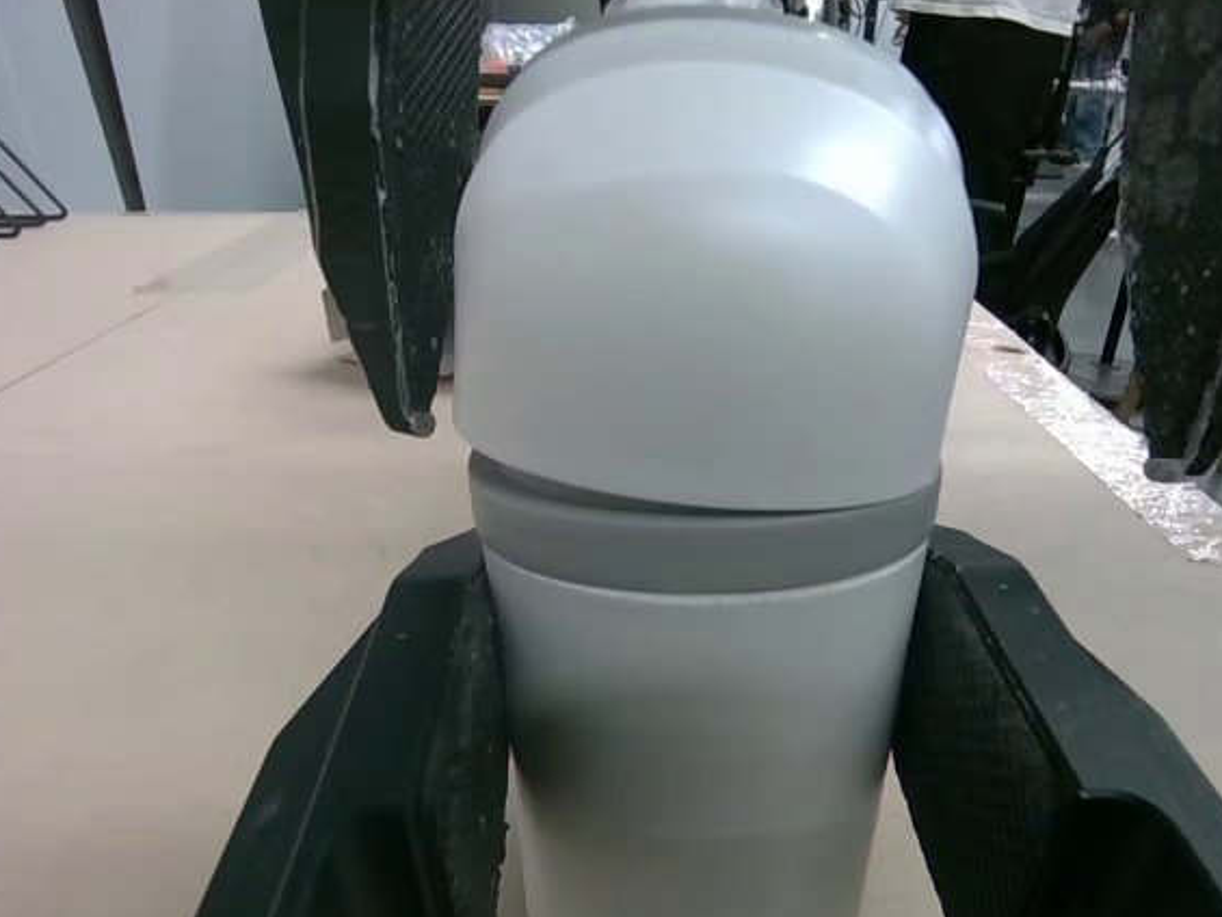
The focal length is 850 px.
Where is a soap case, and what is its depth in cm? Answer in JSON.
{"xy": [710, 407], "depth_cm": 6.3}
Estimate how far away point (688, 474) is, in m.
0.064
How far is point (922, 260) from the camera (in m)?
0.066
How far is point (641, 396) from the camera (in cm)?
6.4
